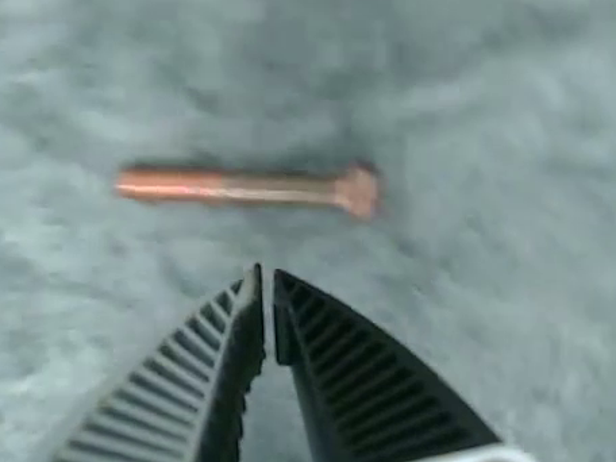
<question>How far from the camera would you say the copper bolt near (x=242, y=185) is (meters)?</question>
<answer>Around 0.180 metres.</answer>
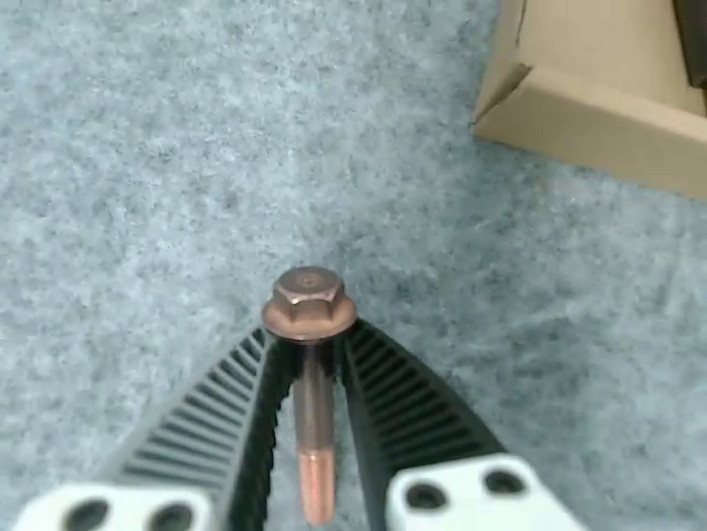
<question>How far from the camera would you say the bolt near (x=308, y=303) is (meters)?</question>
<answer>Around 0.115 metres.</answer>
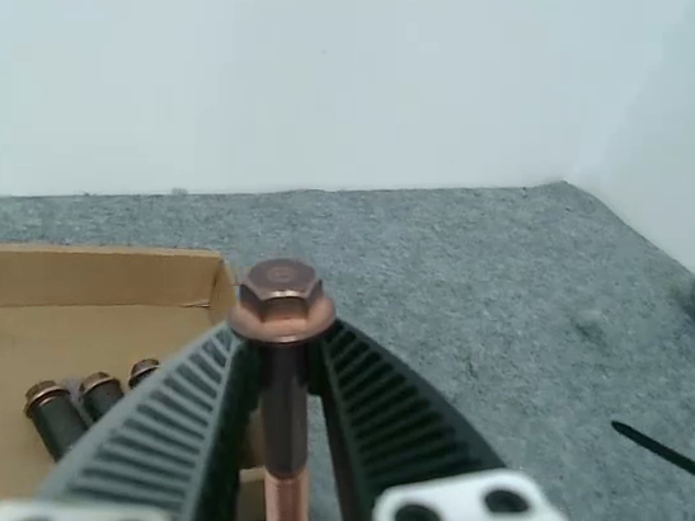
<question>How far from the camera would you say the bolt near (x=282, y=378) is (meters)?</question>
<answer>Around 0.122 metres.</answer>
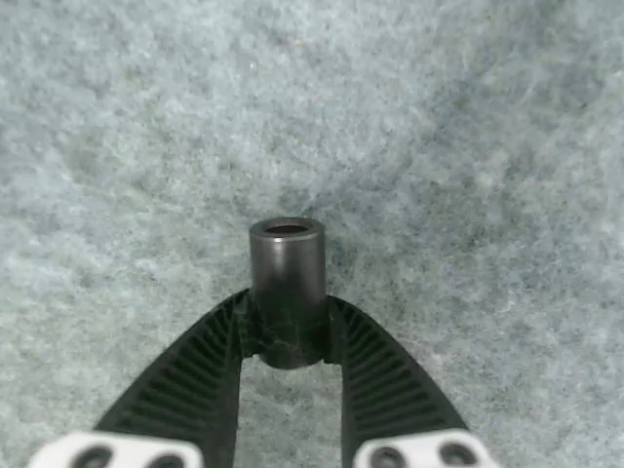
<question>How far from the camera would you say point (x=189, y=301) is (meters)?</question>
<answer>Around 0.126 metres.</answer>
